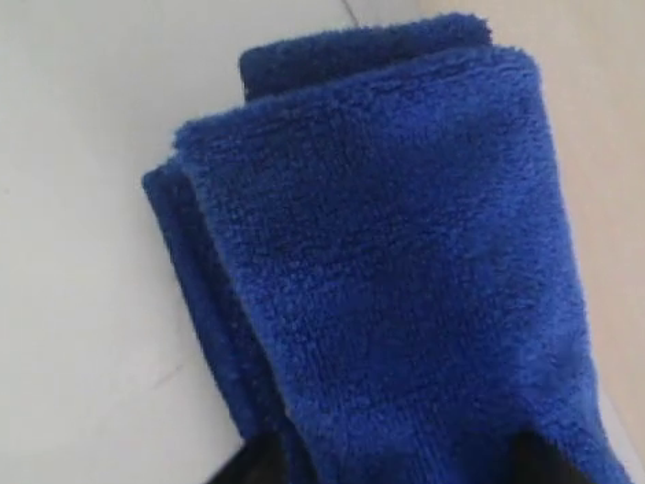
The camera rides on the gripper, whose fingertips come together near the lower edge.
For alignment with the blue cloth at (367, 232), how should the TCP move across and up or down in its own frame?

0.5 centimeters to the left / 4.7 centimeters up

